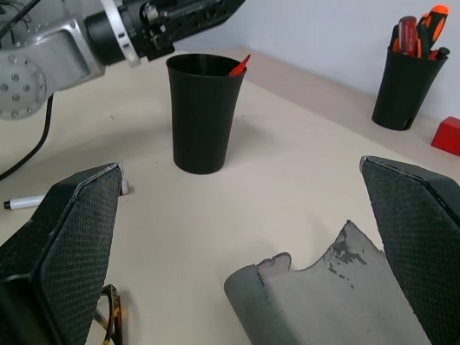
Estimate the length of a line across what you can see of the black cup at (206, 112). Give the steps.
Real size ≈ 13.0 cm
Edge pixels: (206, 55), (206, 173)
Apparent size = 173 - 55 = 118 px
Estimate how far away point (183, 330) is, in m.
0.221
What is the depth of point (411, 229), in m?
0.077
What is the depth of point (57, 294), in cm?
6.2
